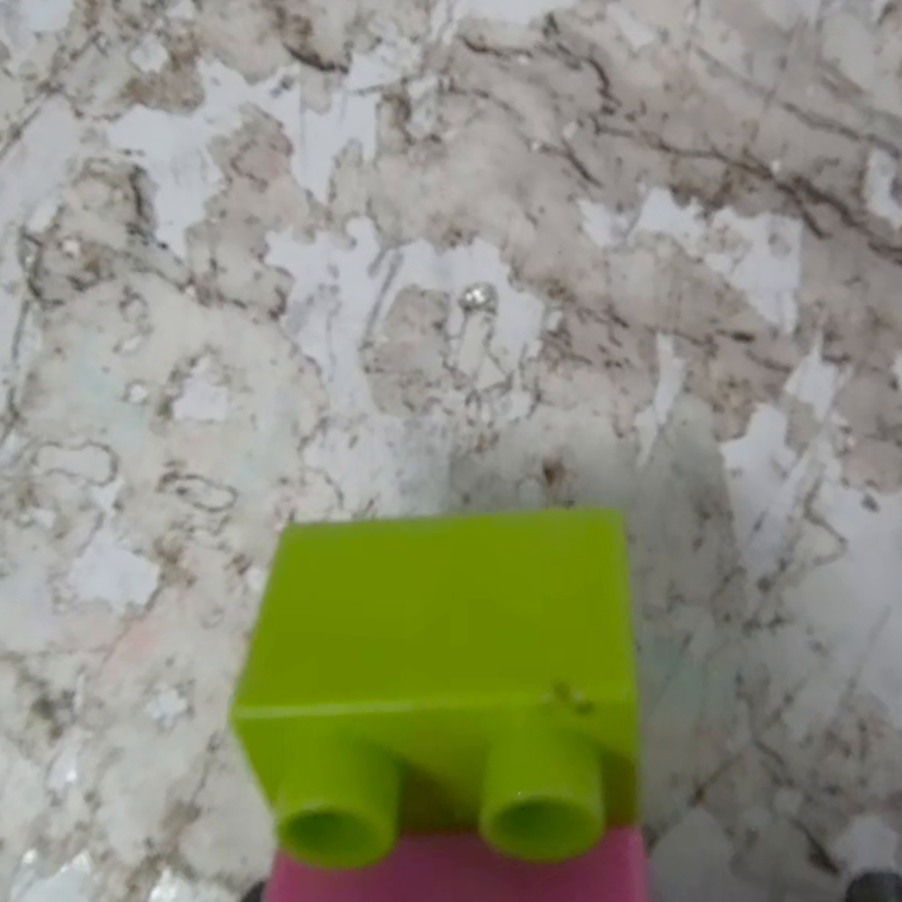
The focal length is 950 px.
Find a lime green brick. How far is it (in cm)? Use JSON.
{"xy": [434, 704], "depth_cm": 7.0}
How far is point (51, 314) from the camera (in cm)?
11.7
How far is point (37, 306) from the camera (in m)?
0.12
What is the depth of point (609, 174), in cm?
11.7
